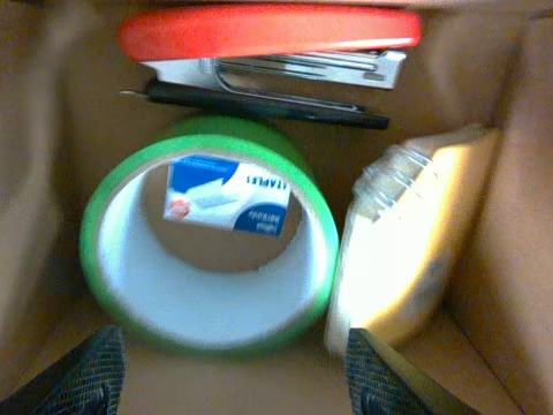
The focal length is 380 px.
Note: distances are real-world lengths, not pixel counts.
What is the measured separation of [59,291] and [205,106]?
0.345 ft

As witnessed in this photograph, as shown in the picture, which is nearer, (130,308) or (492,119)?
(130,308)

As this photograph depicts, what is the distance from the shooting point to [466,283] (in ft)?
0.57

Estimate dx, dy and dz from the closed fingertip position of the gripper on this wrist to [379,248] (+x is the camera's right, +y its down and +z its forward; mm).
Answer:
(43, -21, 31)

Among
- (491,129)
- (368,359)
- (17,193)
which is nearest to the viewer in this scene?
(368,359)

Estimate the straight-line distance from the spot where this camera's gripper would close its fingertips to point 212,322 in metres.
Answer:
0.07

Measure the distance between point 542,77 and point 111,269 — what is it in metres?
0.17

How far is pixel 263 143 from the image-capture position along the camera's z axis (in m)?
0.12

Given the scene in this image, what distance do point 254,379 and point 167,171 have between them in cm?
9.3

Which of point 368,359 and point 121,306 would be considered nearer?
point 368,359

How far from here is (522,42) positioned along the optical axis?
0.15 meters

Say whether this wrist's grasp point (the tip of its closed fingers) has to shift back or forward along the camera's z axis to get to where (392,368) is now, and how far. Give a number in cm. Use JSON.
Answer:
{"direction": "back", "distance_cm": 2.2}

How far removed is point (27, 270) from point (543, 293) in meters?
0.18

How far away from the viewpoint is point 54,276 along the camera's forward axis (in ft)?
0.50

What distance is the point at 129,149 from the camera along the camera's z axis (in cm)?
16.0

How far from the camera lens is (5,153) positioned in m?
0.12

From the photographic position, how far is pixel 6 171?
118 mm

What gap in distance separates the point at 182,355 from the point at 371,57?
0.14 meters

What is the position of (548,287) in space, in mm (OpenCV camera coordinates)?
(88, 26, 132)

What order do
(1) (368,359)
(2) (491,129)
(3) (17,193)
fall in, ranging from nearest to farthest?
1. (1) (368,359)
2. (3) (17,193)
3. (2) (491,129)

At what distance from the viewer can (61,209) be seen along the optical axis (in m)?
0.16

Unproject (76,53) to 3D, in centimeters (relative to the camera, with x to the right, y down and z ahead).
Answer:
(-8.0, -6.2, 14.2)

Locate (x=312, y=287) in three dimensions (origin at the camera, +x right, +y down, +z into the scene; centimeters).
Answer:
(1.3, 2.9, 13.9)

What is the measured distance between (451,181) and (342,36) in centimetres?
6.1

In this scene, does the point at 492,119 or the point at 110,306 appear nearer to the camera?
the point at 110,306

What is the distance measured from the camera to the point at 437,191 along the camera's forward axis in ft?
0.41

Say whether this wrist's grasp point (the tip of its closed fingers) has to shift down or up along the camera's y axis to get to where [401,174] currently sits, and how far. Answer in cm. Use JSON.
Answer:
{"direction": "up", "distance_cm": 4.4}
